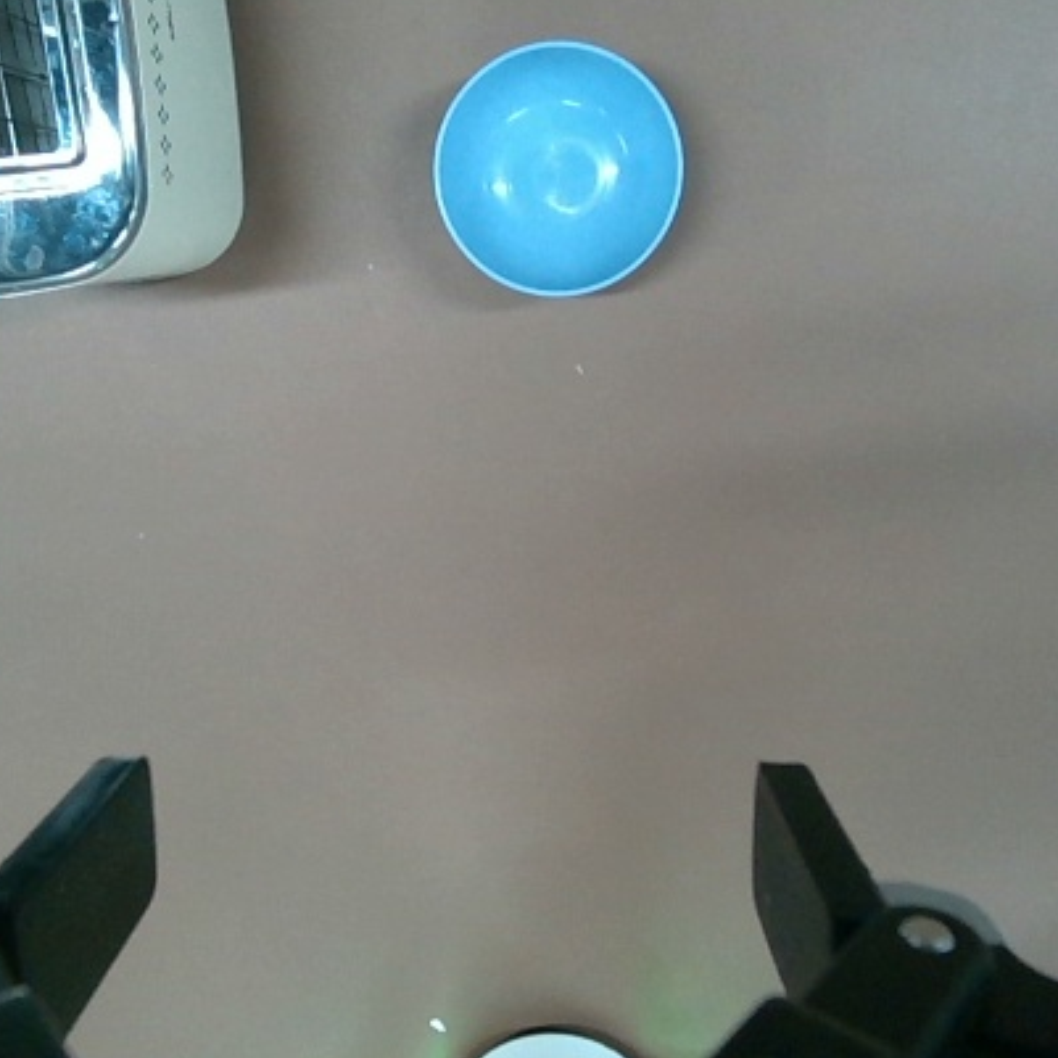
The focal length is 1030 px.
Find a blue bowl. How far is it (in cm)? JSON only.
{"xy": [558, 156], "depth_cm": 58.1}
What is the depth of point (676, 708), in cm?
65.8
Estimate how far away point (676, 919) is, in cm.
68.6
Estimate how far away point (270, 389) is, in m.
0.628
